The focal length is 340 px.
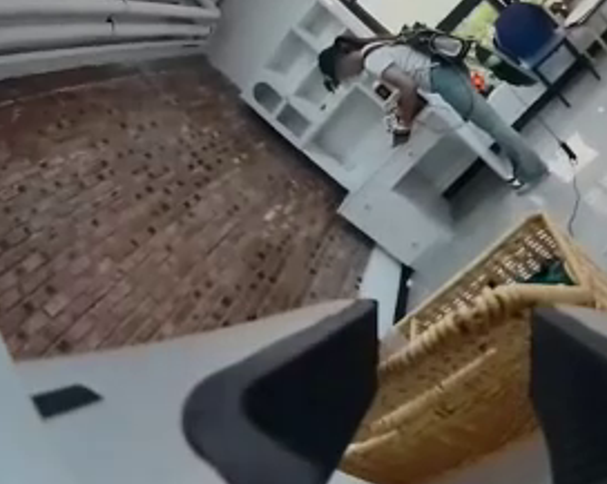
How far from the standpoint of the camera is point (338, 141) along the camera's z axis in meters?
2.729

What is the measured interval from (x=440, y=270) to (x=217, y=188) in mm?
1477

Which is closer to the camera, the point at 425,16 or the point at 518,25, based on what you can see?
the point at 518,25

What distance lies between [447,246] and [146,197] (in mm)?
1854

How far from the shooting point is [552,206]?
139.8 centimetres

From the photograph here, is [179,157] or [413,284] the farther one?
[413,284]

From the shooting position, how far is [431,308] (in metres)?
0.381

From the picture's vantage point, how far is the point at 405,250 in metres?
2.428

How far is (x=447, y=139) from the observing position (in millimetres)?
2492

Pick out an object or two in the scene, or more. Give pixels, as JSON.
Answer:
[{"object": "tilted wicker lid", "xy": [449, 384]}]

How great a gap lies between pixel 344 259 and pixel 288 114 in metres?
1.185

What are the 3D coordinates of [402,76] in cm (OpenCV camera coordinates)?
(46.7, -84.2, 156.1)

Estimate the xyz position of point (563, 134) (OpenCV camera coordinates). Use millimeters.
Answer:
(1590, -607, 1606)

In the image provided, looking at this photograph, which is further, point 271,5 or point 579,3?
point 271,5

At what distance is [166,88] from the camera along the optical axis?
235.2 centimetres

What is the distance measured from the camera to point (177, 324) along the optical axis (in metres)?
1.534

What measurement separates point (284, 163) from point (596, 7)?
2570mm

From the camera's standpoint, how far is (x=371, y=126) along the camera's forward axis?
8.402 feet
